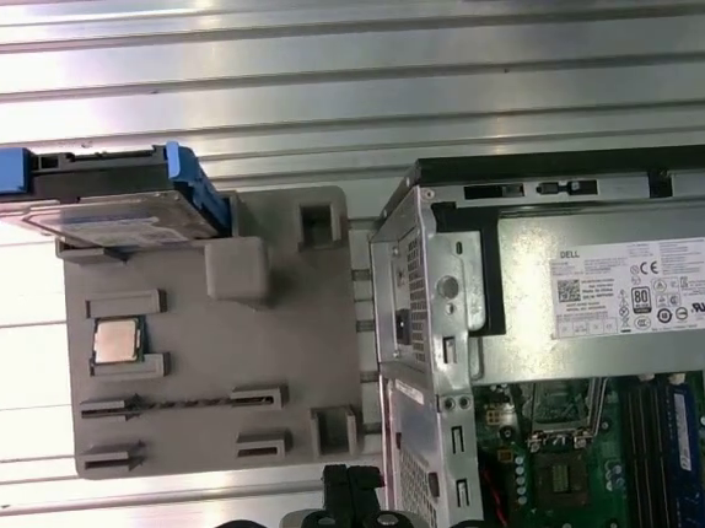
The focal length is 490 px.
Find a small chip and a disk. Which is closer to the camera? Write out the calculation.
Small chip: pixel (119, 341), depth ≈ 35.6 cm
Disk: pixel (86, 203), depth ≈ 22.6 cm
Compare the depths: 22.6 < 35.6
Closer to the camera: disk
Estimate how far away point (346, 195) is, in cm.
38.3
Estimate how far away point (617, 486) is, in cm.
36.0
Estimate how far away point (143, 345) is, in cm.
36.1
